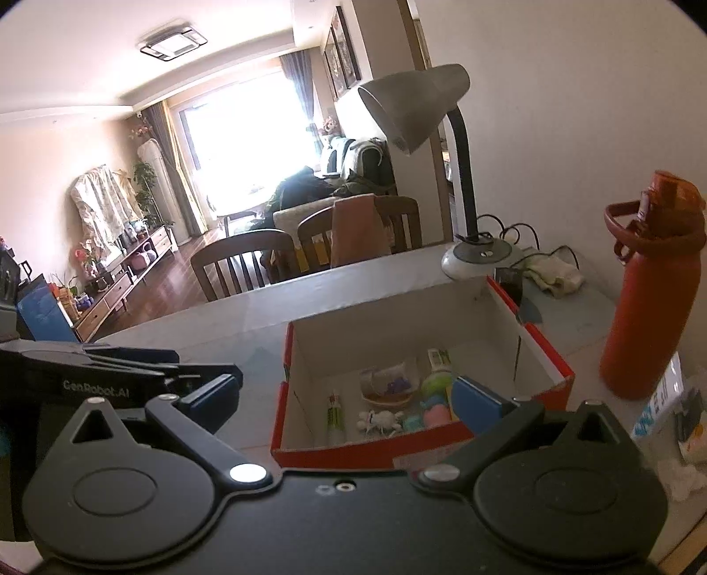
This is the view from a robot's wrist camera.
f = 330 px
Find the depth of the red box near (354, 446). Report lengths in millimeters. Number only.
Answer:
242
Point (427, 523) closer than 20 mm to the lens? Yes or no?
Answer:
no
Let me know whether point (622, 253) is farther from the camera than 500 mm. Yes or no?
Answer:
no
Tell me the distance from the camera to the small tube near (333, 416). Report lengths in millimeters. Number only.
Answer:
392
